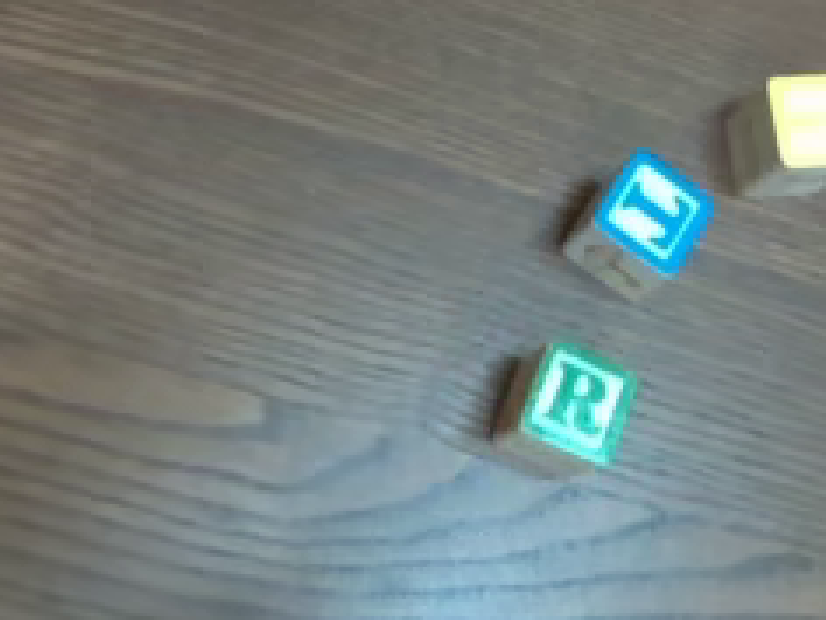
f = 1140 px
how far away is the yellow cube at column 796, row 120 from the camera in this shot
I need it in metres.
Roughly 0.360 m.
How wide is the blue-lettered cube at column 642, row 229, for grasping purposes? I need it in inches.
Something like 1.3 in.
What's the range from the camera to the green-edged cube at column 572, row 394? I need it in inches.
The depth is 13.1 in.
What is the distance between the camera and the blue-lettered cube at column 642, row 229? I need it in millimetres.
Approximately 344 mm.
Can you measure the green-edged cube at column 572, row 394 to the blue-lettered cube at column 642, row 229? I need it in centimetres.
I get 5.6 cm.
